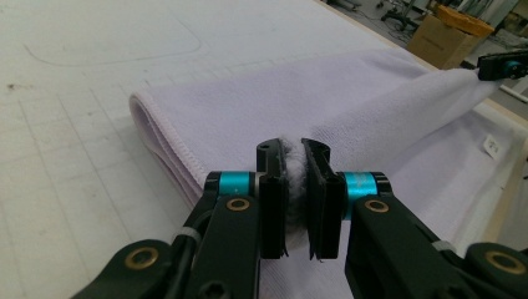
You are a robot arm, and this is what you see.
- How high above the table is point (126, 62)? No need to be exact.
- About 0 cm.
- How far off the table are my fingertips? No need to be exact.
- About 5 cm.
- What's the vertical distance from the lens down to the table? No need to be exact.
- About 13 cm.
